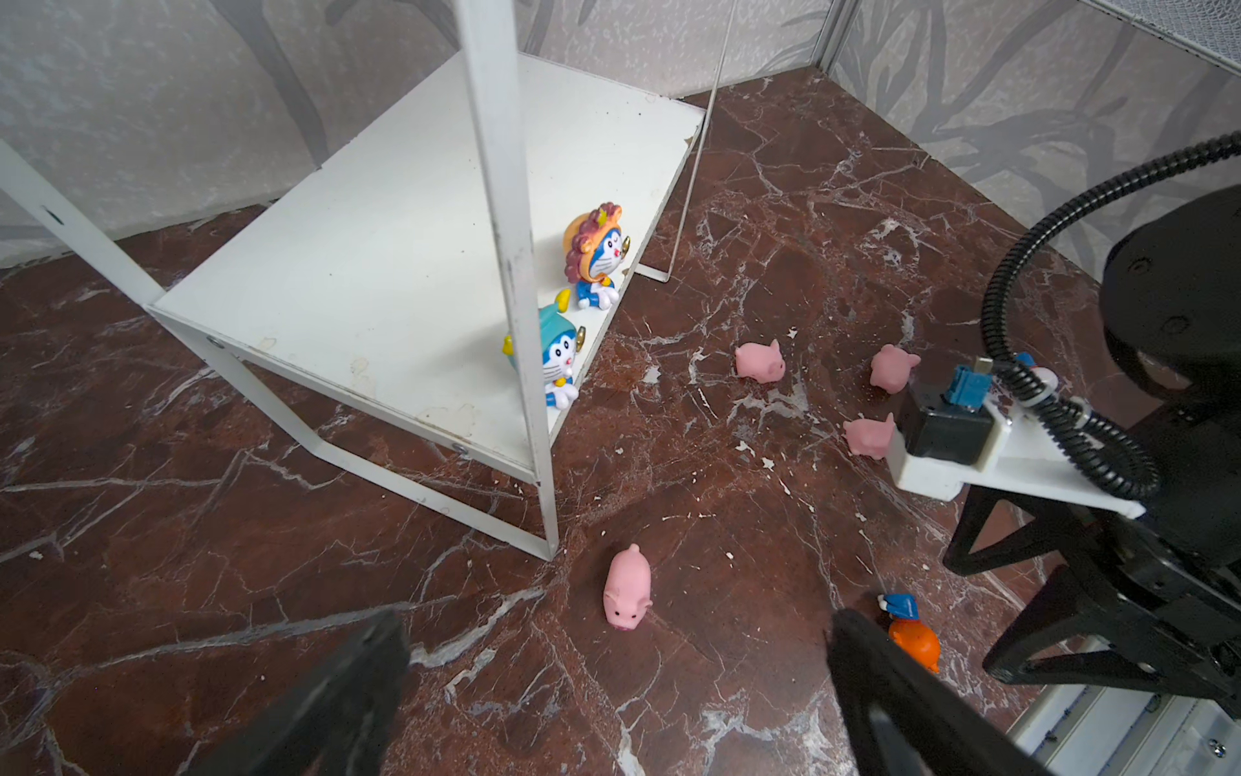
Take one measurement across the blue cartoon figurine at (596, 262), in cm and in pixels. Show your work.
Physical span ≈ 4.7 cm
Opposite edges: (596, 209), (596, 306)
Span in pixels = 306 - 209 = 97 px
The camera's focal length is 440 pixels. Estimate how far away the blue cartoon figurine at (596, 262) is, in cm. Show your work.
Distance = focal length × physical span / span in pixels = 440 × 4.7 / 97 = 21.3 cm
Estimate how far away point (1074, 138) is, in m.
0.560
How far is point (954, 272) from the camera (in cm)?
51.5
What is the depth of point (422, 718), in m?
0.270
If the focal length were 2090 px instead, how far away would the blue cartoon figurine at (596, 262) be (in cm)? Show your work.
Distance = focal length × physical span / span in pixels = 2090 × 4.7 / 97 = 101.3 cm
